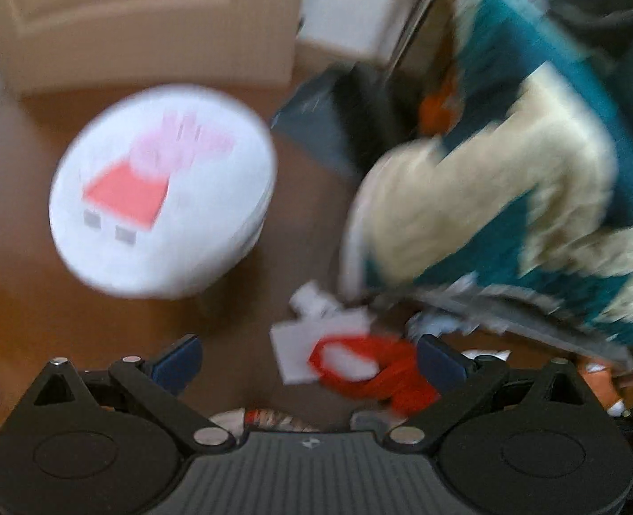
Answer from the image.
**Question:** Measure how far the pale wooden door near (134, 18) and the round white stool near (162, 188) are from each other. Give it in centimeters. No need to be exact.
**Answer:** ~46 cm

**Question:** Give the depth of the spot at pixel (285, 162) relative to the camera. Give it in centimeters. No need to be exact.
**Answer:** ~58 cm

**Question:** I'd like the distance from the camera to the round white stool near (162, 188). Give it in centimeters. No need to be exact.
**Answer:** ~33 cm

